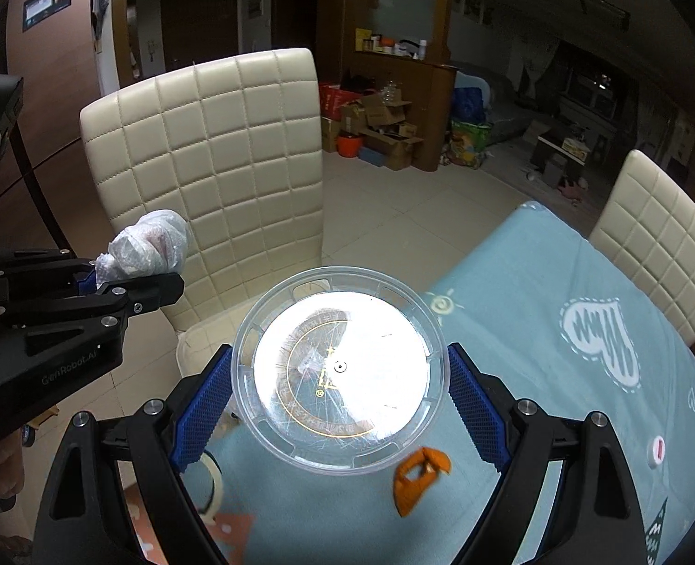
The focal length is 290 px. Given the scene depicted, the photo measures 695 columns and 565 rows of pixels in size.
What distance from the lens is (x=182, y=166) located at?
1.181 ft

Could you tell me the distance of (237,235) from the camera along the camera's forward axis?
49.7cm

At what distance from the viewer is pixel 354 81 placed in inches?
72.97

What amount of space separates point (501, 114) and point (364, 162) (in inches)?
90.40

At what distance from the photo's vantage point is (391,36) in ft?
5.722

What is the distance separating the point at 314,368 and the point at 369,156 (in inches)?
88.32

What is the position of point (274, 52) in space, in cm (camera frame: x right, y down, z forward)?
(-11.4, -36.4, 33.5)

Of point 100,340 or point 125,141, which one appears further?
point 125,141

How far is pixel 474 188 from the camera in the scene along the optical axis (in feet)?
6.568

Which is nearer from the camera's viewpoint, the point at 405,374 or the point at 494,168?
the point at 405,374

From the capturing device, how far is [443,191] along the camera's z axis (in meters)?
1.915

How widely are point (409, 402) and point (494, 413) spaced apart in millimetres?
42

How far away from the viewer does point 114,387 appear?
33.32 inches

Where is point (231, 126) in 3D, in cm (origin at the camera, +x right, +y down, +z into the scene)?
(-17.8, -24.0, 36.8)

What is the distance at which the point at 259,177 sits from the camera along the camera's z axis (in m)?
0.449

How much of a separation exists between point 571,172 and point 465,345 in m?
3.175

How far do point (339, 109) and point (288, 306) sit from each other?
228.6 centimetres

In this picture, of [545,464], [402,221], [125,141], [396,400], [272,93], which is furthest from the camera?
[402,221]

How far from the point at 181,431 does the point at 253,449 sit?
0.447 ft

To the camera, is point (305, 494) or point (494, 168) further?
point (494, 168)

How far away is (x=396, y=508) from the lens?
15.0 cm

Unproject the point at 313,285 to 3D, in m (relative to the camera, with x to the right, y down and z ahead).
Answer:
(-0.016, 0.002, 0.135)

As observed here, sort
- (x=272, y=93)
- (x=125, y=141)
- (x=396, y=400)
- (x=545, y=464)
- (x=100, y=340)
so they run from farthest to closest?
(x=272, y=93), (x=125, y=141), (x=396, y=400), (x=100, y=340), (x=545, y=464)
